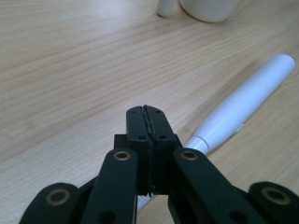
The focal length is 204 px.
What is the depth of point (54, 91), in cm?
17.0
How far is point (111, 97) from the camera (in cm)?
17.7
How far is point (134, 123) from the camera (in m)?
0.09
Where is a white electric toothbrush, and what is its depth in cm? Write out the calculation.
Pixel: (242, 104)
Opposite edges: (231, 95), (251, 115)
Span in the image = √((251 - 231)² + (115 - 95)²) = 28 px
Actual span ≈ 2.3 cm
Depth = focal length × actual span / span in the image = 204 × 2.3 / 28 = 16.8 cm
